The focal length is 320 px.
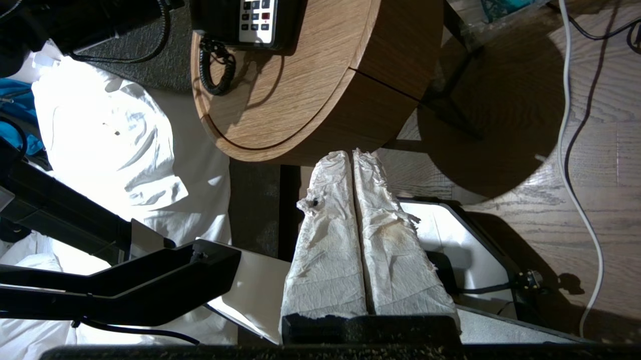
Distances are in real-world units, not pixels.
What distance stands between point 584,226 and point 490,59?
1.447 feet

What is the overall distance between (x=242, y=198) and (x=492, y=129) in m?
0.72

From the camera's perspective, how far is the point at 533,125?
736 mm

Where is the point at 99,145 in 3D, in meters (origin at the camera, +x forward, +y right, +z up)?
(0.781, -0.542, 0.090)

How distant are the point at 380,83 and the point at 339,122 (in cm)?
6.6

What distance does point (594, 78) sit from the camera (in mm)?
663

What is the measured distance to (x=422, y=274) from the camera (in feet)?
0.25

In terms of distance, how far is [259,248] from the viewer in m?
1.05

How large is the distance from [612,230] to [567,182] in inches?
4.87

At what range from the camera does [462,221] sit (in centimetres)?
59.4

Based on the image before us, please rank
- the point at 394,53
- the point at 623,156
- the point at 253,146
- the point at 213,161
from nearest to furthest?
the point at 394,53
the point at 253,146
the point at 623,156
the point at 213,161

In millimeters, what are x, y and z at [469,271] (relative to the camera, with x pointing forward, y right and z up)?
(590, 273, -165)

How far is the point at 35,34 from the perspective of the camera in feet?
1.05

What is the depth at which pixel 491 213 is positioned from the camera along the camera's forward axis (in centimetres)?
80.5

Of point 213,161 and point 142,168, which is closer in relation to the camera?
point 142,168

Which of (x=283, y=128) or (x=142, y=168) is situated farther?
(x=142, y=168)

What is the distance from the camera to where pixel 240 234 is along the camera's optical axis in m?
1.00

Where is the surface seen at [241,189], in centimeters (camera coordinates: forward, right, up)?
(100.2, -24.8, -2.3)

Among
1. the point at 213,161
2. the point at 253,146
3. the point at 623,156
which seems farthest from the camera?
the point at 213,161

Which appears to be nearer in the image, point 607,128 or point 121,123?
point 607,128

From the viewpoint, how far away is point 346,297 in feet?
0.23

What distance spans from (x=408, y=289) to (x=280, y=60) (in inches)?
15.62

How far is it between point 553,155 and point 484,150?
0.14 metres
